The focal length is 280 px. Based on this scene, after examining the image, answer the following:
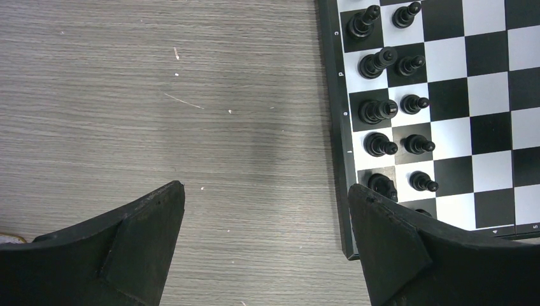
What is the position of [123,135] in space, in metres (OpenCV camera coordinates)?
(-0.130, -0.017, 0.245)

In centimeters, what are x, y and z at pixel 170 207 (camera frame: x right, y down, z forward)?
(-4.6, 2.5, 12.8)

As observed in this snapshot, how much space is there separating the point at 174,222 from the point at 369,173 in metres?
0.158

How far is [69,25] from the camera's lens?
0.774ft

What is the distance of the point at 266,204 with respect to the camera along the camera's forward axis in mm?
248

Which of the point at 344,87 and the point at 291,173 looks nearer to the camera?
the point at 344,87

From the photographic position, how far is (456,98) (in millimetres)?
218

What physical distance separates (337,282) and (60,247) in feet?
0.793

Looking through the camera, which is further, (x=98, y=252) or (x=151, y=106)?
(x=151, y=106)

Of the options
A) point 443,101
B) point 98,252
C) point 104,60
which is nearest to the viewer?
point 98,252

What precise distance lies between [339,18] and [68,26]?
23.0 centimetres

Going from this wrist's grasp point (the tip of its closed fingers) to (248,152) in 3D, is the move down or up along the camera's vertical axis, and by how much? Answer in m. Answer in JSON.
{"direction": "up", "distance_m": 0.020}

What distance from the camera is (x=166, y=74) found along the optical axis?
0.781ft

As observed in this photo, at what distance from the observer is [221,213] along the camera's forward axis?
250mm

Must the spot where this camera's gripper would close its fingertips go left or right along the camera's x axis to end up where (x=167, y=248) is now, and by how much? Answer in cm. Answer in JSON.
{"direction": "left", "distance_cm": 4.4}

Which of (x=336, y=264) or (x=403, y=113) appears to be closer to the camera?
(x=403, y=113)

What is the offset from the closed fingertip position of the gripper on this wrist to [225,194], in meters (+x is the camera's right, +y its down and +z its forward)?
(-0.037, 0.018, 0.099)

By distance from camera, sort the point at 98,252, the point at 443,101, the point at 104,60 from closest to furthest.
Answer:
the point at 98,252
the point at 443,101
the point at 104,60

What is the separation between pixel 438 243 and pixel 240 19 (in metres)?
0.223

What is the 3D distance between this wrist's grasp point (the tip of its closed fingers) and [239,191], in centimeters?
10.2

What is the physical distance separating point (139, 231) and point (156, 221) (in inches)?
0.57

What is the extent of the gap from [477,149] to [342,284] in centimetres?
16.4

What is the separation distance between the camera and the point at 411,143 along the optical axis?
0.218m

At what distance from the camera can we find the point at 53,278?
0.061 metres

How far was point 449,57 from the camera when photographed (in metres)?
0.214

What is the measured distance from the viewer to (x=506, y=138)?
220 mm

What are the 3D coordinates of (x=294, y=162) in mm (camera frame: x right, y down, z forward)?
(22, 7, 244)
